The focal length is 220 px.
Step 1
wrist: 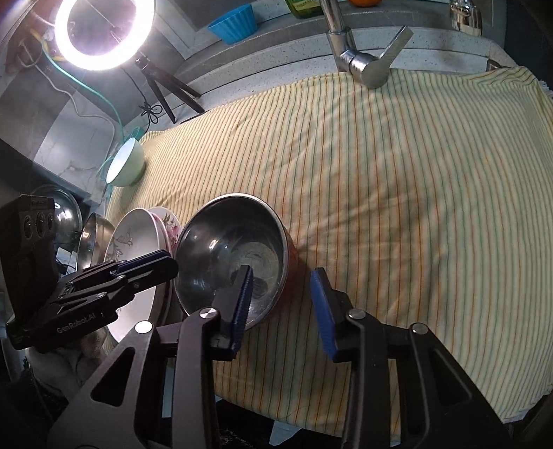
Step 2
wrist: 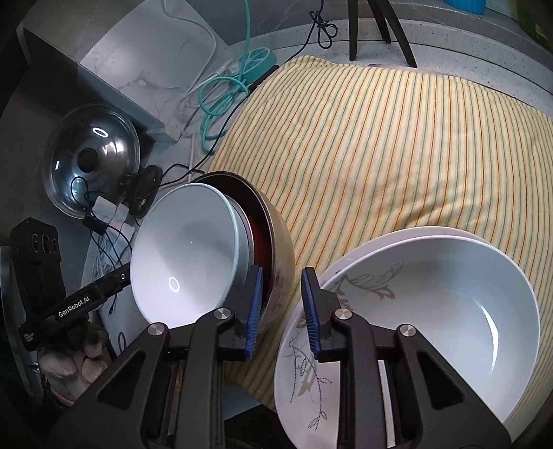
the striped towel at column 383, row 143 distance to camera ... 17.6cm
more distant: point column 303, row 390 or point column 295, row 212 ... Point column 295, row 212
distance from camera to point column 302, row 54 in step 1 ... 33.8cm
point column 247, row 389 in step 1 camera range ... 16.7cm
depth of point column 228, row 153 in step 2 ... 27.4cm
